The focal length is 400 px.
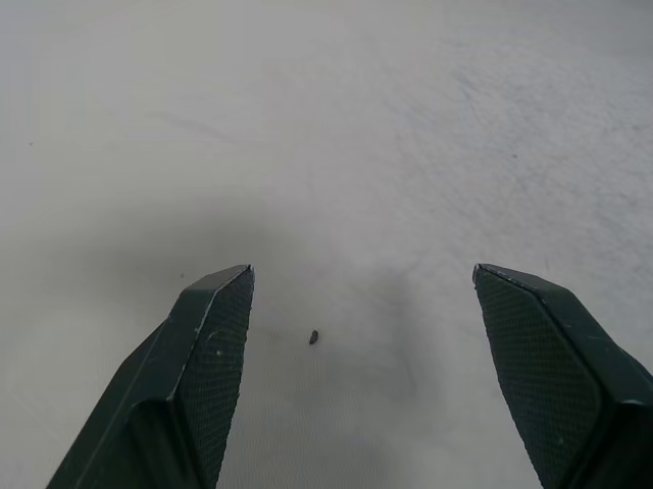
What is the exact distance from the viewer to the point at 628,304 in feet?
0.48

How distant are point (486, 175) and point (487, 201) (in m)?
0.01

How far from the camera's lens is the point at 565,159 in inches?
7.36

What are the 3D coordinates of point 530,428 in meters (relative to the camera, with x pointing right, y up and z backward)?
(0.039, -0.035, -0.076)

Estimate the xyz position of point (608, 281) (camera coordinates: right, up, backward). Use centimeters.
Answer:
(10.7, -1.3, -15.1)

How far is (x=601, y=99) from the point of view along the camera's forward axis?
21.7 cm

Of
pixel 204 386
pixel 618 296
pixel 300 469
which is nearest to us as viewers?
pixel 204 386

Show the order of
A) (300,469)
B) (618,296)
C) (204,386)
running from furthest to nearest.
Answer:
(618,296), (300,469), (204,386)

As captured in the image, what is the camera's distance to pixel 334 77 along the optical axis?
20.8 centimetres

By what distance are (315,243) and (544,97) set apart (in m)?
0.16

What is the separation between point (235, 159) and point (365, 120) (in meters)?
0.06

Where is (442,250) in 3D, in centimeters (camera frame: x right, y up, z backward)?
(4.3, -0.1, -15.1)

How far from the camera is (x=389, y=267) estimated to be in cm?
14.5

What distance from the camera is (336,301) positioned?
0.446 feet

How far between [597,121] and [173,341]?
232 millimetres

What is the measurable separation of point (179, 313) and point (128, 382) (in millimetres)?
14

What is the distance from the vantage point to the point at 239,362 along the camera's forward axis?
89 millimetres

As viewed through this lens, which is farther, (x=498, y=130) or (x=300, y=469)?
(x=498, y=130)

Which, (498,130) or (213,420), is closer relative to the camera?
(213,420)

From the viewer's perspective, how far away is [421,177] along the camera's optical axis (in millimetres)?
171

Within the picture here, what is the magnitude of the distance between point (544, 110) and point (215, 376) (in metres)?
0.21

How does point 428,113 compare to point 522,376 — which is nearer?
point 522,376

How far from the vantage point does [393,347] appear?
0.13m
